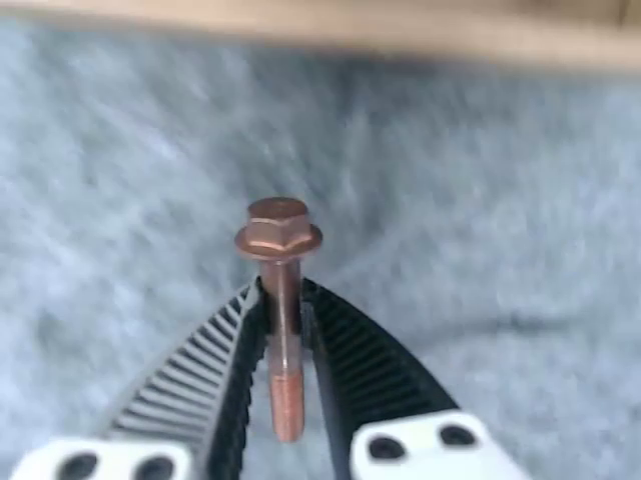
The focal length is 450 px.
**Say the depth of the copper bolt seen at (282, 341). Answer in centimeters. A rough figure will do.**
approx. 12 centimeters

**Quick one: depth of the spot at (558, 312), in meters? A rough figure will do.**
approx. 0.12 meters

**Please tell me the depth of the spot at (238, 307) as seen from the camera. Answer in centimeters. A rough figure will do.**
approx. 11 centimeters

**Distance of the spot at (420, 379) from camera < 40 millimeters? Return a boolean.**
false

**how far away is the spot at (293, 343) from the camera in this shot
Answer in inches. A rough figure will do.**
approx. 5 inches

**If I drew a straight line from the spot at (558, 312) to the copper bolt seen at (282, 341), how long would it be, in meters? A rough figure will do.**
approx. 0.07 meters

